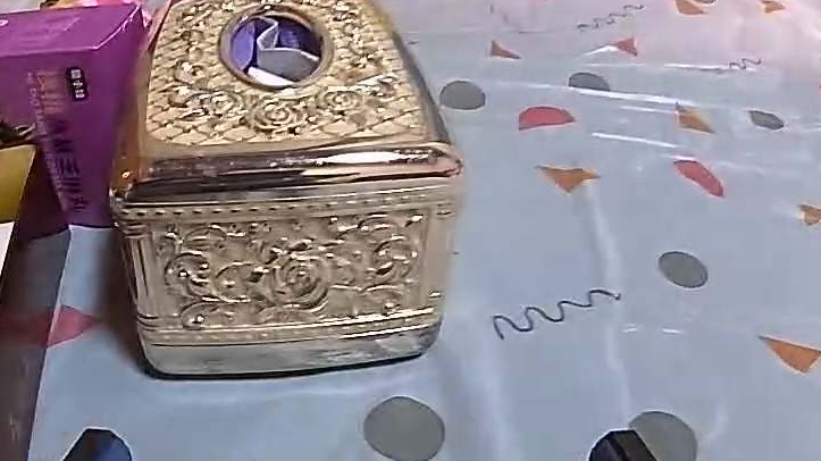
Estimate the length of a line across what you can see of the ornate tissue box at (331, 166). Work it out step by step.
Actual size: about 11.4 cm
Endpoints: (114, 190), (456, 153)
Size in pixels = sqrt((456 - 114)^2 + (190 - 153)^2) = 344 px
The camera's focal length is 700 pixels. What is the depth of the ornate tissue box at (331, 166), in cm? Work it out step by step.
Depth = focal length * actual size / size in pixels = 700 * 11.4 / 344 = 23.2 cm
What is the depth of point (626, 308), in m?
0.312
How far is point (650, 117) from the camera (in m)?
0.446
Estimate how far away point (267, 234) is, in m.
0.230
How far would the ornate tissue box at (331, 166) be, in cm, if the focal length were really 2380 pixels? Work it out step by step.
Depth = focal length * actual size / size in pixels = 2380 * 11.4 / 344 = 78.9 cm
